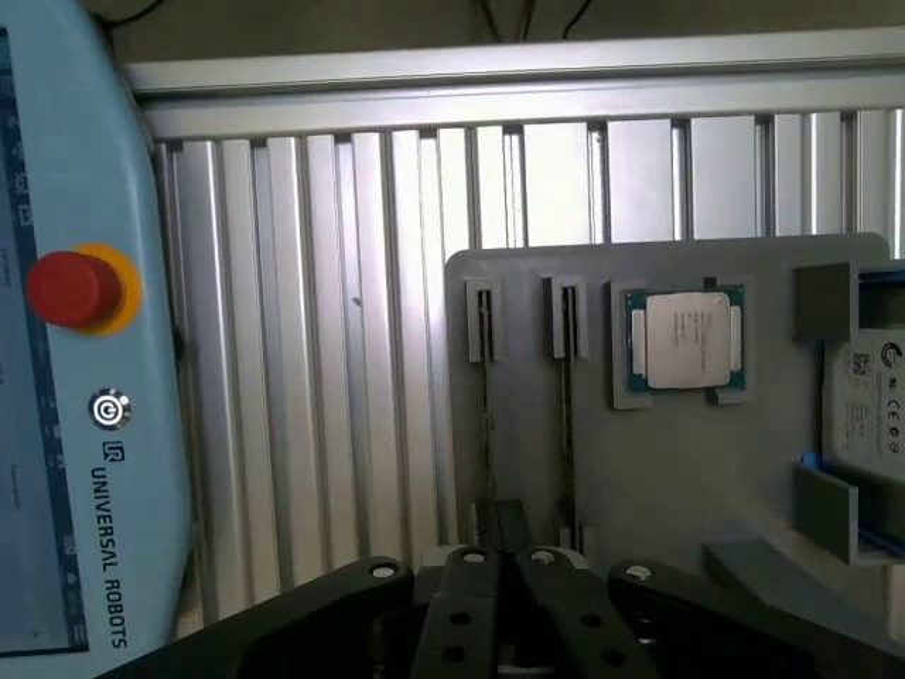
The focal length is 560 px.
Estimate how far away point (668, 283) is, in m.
0.258
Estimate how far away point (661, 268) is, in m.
0.258
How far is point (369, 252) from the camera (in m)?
0.268
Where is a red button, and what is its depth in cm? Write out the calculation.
Location: (74, 290)
Endpoints: (74, 252), (74, 327)
Size in the image = 327 - 252 = 75 px
Actual size ~ 2.8 cm
Depth = focal length * actual size / size in the image = 560 * 2.8 / 75 = 20.9 cm
